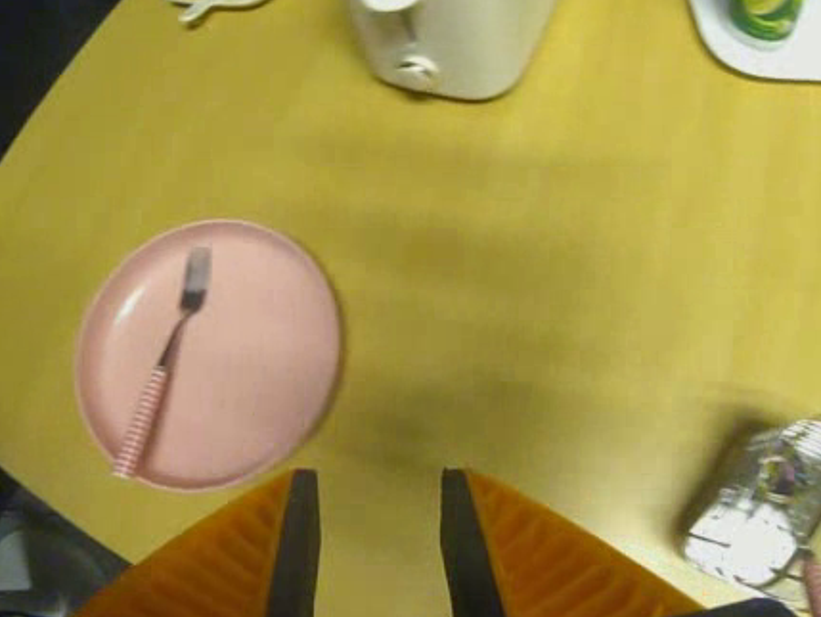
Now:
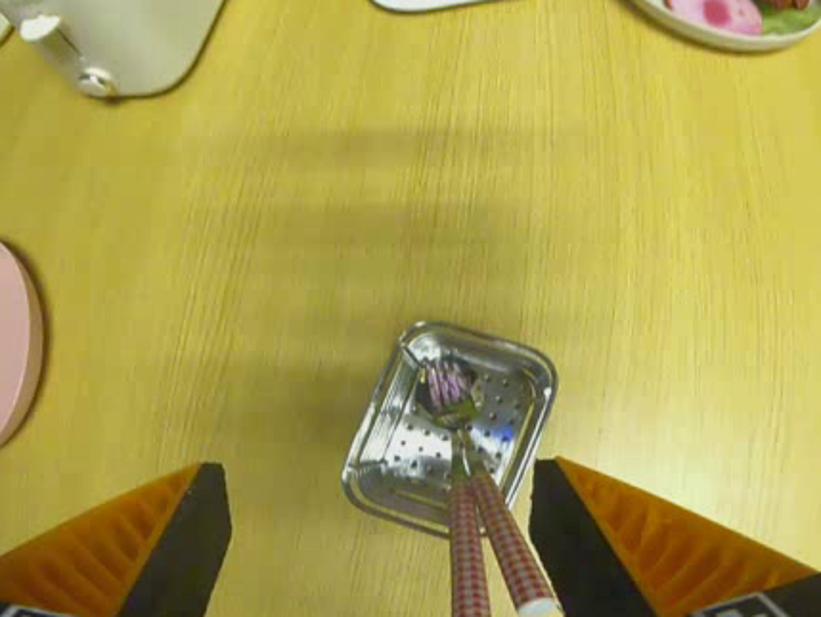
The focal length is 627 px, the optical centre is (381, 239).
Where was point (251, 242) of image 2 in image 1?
[582, 289]
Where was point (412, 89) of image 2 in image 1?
[756, 158]
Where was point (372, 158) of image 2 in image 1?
[717, 223]
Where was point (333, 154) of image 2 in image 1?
[678, 211]
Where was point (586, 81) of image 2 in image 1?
out of view
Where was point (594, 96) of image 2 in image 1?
out of view
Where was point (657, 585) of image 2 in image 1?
on the gripper
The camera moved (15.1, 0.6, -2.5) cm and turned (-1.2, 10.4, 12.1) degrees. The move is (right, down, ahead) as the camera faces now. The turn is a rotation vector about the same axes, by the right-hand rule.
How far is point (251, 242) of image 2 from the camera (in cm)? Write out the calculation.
Same point in image 1: (582, 289)
Lens distortion: too large to triangulate
Depth ≈ 42.9 cm
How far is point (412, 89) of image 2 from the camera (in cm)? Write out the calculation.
Same point in image 1: (756, 158)
Lens distortion: too large to triangulate
Depth ≈ 45.4 cm
